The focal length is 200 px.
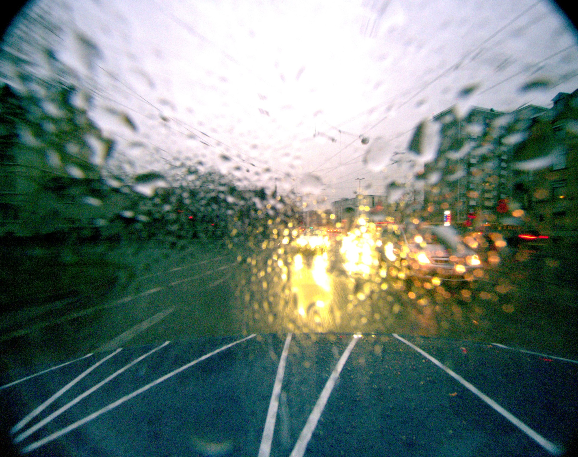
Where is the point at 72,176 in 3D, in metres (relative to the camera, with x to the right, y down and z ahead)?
(-32.68, -7.74, 31.10)

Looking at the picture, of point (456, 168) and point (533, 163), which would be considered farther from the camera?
point (456, 168)

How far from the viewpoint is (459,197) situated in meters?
66.4

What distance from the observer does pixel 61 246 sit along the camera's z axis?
15895mm

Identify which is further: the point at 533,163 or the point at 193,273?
the point at 533,163

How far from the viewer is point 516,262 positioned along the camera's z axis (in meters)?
9.80

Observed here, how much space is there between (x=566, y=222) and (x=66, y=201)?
6094 cm

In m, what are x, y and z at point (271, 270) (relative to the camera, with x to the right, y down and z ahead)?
(-0.66, 1.59, 7.67)

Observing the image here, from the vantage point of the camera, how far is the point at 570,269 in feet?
27.4

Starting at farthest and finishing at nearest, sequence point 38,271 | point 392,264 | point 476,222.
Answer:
point 476,222 > point 38,271 > point 392,264

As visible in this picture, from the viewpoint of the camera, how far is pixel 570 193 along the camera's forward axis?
2271cm

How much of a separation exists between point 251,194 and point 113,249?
20.2 metres

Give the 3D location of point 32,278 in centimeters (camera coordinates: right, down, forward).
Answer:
(-744, 145, 597)

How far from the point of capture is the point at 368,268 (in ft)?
27.0

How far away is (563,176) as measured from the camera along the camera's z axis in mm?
23267

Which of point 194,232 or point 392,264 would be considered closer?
point 392,264

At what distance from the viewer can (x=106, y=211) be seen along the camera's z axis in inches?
1082

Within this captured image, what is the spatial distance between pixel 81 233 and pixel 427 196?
9431cm

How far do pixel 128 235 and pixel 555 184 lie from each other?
2123 inches

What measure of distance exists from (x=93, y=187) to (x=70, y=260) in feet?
79.5

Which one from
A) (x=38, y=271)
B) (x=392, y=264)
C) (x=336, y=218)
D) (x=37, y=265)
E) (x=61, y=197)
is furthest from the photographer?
(x=336, y=218)

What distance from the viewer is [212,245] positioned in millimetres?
18206

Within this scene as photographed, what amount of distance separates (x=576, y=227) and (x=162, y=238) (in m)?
49.4
